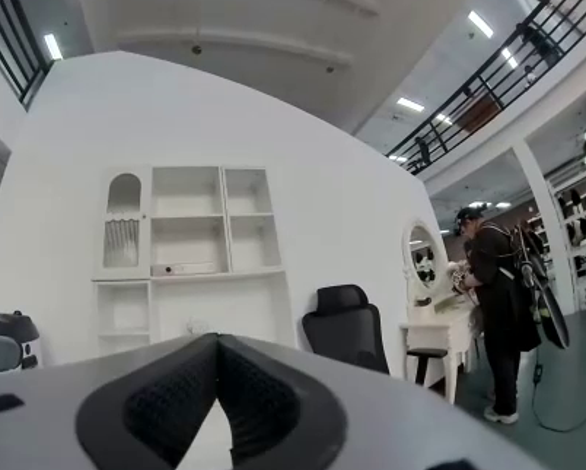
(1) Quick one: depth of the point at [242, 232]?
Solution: 140.7 centimetres
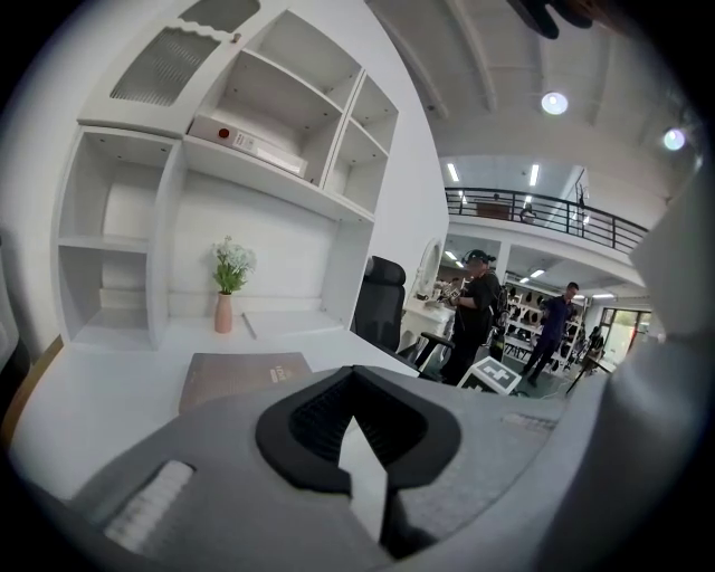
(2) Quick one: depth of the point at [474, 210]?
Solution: 370.8 centimetres
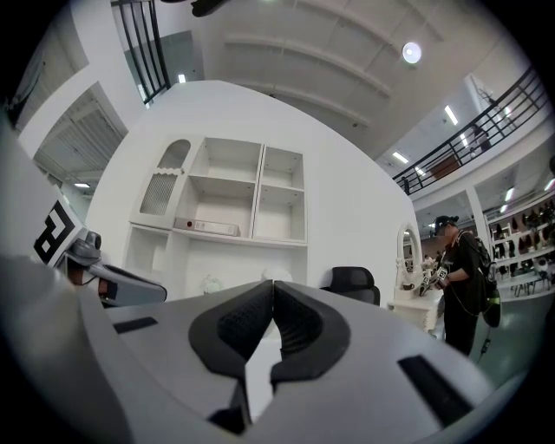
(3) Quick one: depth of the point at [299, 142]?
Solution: 124.1 centimetres
